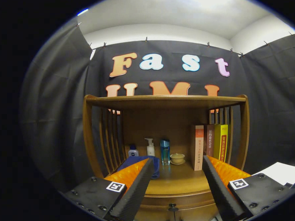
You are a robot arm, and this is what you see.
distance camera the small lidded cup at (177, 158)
It's 516 mm away.

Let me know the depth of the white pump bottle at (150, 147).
It's roughly 587 mm from the lens.

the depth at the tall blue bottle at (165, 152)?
Around 558 mm.

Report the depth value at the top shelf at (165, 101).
Depth: 325 mm.

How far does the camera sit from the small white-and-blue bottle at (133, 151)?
The small white-and-blue bottle at (133, 151) sits about 597 mm away.

